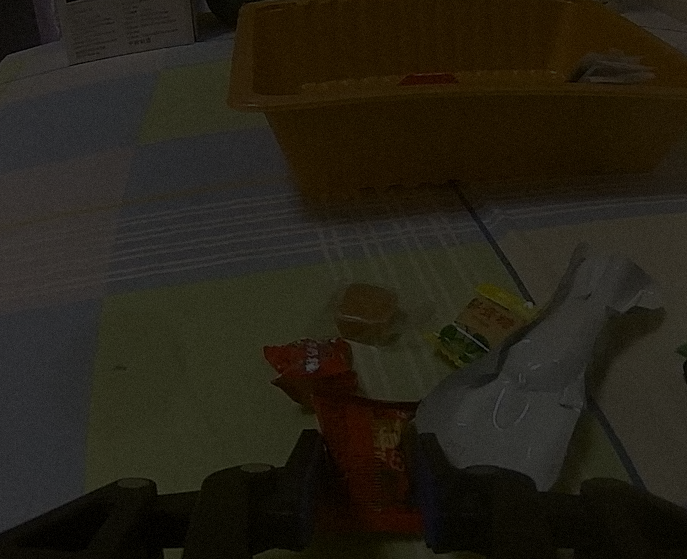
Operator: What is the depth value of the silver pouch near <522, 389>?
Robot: 168 millimetres.
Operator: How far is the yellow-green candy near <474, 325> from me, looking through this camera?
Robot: 198 millimetres.
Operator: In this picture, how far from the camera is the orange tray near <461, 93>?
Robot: 227 millimetres.
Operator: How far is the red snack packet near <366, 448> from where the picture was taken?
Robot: 145 millimetres.
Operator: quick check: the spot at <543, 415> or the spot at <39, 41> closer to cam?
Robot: The spot at <543, 415>.
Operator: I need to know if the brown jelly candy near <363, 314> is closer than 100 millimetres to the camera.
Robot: Nope.
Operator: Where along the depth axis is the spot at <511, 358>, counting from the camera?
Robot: 178 millimetres.
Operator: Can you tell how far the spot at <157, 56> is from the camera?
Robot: 479 millimetres.
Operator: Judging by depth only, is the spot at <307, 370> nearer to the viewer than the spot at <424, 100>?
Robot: Yep.
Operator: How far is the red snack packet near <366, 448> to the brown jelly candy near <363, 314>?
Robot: 68 millimetres.
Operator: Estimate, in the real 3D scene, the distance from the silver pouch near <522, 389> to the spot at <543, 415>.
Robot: 12 millimetres.
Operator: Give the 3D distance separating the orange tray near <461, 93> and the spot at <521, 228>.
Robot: 73 millimetres.
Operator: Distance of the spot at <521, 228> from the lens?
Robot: 259 millimetres.
